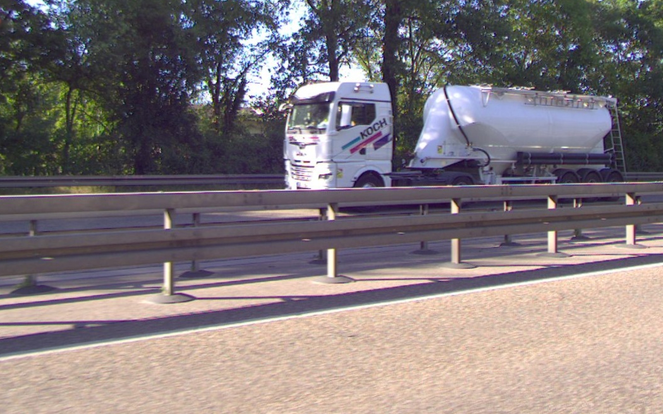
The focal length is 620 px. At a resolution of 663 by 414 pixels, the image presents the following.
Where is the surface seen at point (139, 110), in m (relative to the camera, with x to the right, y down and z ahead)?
(-6.98, -3.36, 21.94)

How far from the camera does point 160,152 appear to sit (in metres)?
23.2

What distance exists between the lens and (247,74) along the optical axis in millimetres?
33021

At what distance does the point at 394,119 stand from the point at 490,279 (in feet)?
36.9

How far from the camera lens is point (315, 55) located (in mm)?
27382

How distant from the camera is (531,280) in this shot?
7164 mm

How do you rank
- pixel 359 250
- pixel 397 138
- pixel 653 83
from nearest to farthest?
pixel 359 250 → pixel 397 138 → pixel 653 83

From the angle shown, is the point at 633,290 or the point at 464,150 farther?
the point at 464,150

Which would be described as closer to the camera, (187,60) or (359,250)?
(359,250)

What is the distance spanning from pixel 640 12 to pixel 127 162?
115 feet

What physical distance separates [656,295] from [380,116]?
11391 mm

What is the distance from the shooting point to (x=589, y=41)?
36605 mm

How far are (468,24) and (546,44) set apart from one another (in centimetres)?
1178

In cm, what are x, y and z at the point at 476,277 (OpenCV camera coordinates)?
(162, 75, 727)

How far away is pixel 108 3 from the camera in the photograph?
20.7m

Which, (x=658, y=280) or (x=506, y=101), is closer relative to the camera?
(x=658, y=280)

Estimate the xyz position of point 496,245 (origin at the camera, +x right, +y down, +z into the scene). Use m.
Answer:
(2.67, 0.58, 10.52)

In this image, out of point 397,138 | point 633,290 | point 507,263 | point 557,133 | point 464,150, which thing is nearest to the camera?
point 633,290

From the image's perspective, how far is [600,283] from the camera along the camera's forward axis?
710cm

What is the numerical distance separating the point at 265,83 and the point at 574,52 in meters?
21.0

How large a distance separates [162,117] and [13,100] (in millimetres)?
6508

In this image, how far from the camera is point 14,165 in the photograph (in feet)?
67.4

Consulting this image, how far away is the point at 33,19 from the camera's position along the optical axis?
2330cm
